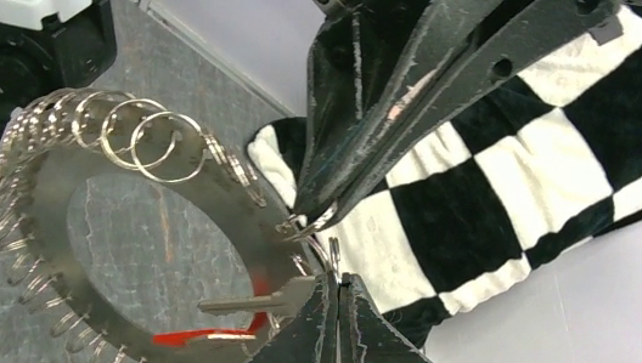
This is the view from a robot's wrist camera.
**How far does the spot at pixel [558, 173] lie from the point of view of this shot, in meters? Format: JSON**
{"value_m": 0.666}

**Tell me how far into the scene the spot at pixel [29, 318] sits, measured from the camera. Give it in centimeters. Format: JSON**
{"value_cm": 40.9}

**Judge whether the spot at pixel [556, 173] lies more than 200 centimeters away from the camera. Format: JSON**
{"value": false}

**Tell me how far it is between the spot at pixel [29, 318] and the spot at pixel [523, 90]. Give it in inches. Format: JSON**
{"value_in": 23.7}

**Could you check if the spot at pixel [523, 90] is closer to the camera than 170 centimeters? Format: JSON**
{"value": true}

